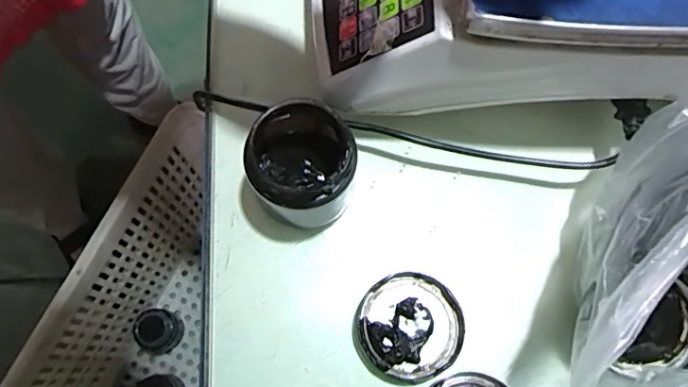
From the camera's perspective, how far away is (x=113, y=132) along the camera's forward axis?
1100 millimetres

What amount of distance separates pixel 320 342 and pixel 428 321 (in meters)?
0.071

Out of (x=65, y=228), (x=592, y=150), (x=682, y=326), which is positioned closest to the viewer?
(x=682, y=326)

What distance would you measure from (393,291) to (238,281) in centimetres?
10.2

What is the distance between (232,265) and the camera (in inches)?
13.93

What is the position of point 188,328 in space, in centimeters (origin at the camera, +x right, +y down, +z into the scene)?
(-27.5, 24.0, 94.0)

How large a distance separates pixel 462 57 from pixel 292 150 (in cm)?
12.4

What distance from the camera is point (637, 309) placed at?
243mm

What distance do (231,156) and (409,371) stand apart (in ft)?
0.629

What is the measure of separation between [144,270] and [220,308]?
0.541 metres

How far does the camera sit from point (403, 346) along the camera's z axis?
0.328 m

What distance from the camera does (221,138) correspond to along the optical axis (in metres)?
0.382

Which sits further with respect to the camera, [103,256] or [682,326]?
[103,256]

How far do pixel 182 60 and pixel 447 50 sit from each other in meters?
0.985

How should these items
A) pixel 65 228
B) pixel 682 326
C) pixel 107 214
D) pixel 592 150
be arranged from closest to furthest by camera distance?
pixel 682 326, pixel 592 150, pixel 107 214, pixel 65 228

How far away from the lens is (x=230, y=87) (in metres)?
0.387

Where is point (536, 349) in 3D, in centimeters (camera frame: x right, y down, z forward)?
(12.2, 10.0, 33.8)

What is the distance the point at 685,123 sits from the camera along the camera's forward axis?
0.986 ft

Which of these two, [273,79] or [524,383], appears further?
[273,79]

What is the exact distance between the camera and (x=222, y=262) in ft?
1.160

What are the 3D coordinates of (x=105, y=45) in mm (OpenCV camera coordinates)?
(-360, -223, 802)

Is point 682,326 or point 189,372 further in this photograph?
point 189,372

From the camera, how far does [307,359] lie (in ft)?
1.112
